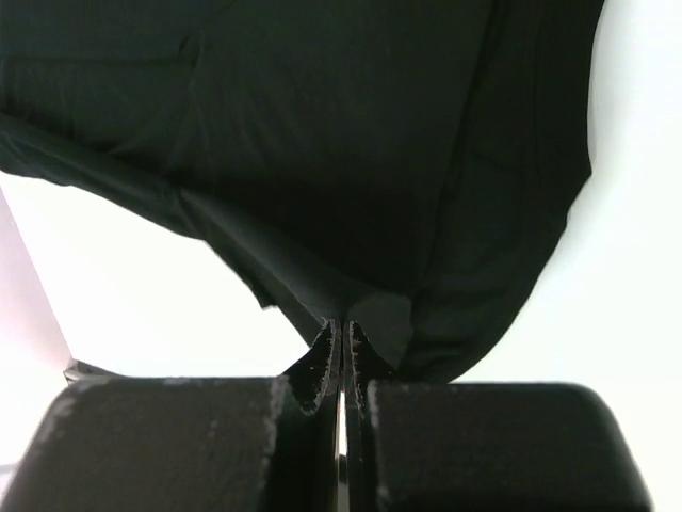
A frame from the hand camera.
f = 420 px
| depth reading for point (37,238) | 62 centimeters. |
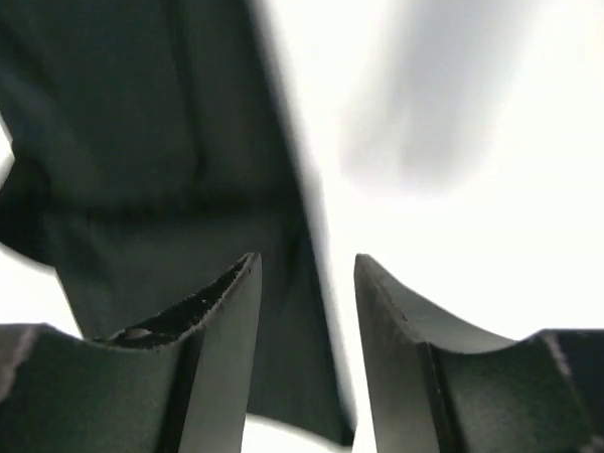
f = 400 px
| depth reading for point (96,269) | 33 centimeters. |
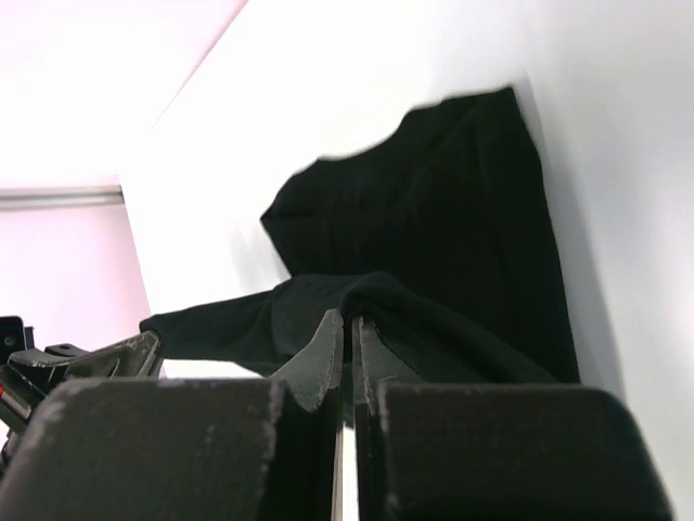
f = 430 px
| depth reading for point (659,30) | 21 centimeters. |
